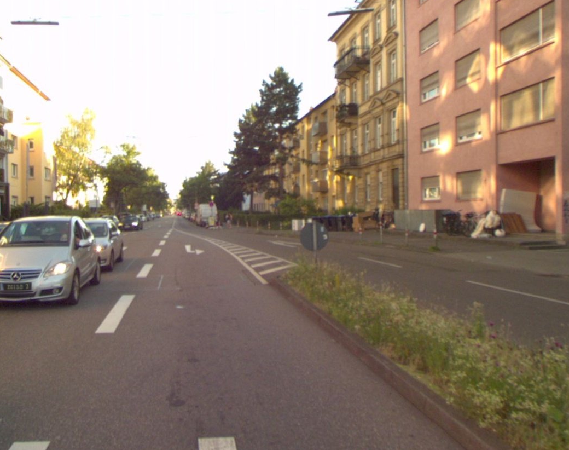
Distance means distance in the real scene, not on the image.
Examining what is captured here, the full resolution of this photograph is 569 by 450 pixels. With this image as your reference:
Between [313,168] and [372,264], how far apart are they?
40.3 metres

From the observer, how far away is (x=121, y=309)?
8.49 metres

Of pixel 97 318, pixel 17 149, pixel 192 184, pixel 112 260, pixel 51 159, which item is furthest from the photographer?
pixel 192 184

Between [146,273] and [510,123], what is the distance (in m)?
17.4

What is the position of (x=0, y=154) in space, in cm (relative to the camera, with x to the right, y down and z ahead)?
(-2460, -611, 3890)

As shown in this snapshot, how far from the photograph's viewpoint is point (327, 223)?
3702 centimetres

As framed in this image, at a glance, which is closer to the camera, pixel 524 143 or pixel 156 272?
pixel 156 272

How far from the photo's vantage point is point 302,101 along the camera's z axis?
156 ft

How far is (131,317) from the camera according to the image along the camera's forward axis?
7.81 m

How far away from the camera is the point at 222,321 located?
773 cm

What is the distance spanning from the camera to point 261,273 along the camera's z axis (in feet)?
44.3

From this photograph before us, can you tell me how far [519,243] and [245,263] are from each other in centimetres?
1108

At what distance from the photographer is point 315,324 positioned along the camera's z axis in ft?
23.2

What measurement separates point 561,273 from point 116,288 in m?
11.8

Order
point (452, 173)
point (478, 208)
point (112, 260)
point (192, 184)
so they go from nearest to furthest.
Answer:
point (112, 260)
point (478, 208)
point (452, 173)
point (192, 184)

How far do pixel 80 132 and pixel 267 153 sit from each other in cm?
2287

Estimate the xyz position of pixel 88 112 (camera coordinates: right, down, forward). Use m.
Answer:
(-22.11, -12.59, 52.39)

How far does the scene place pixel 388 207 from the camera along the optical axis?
35.6 m

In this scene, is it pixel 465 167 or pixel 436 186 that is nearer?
pixel 465 167

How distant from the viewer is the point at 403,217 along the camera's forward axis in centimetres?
3170

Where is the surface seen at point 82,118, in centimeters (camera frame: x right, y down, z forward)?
(-2228, -1170, 5114)

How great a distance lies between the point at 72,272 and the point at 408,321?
535 centimetres

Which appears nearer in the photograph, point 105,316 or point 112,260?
point 105,316
